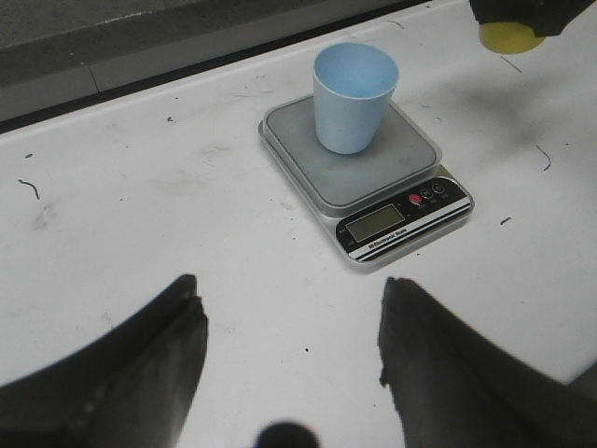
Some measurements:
What's the camera's distance to pixel (402,88)? Tell me briefly.
I'd estimate 57.2 centimeters.

Where in the image do you see a scale, and how far from the camera (in centimetres)?
(364,168), 44.0 centimeters

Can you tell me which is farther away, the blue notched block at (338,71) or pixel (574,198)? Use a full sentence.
I can't tell, because I don't see any blue notched block.

What's the depth to pixel (208,257)? Tell me briefly.
It's roughly 41.7 centimeters from the lens.

